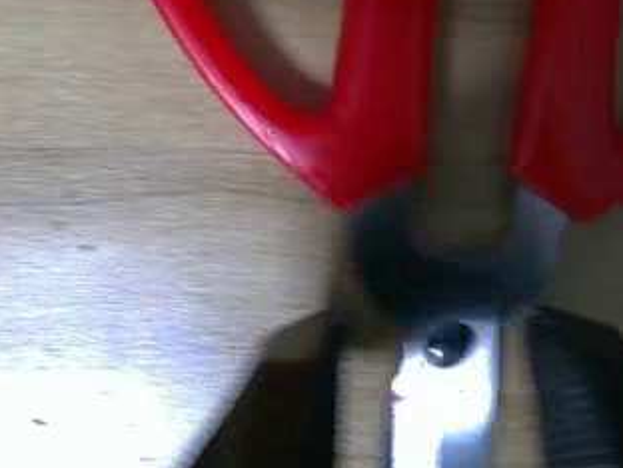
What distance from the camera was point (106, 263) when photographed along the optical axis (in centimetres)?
10.3

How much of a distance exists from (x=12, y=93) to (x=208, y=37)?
0.025 m

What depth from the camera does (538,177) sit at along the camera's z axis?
96 mm

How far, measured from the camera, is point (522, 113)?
0.313 feet

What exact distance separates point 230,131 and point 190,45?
1.1 cm

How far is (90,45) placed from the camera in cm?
9.5

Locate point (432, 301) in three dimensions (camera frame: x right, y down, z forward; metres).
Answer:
(0.015, 0.009, 0.099)

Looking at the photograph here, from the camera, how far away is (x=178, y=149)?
99mm

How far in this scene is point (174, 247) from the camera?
10.2 centimetres

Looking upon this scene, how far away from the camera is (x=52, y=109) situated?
0.319 feet

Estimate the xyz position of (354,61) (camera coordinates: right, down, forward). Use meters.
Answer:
(0.005, -0.020, 0.094)

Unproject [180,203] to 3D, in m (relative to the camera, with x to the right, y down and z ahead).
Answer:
(-0.016, -0.004, 0.101)

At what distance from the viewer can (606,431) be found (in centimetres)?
7.7

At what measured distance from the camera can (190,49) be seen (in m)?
0.093

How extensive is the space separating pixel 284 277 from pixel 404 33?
1.33 inches

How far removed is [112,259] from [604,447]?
6.3cm

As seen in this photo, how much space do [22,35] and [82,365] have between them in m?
0.043
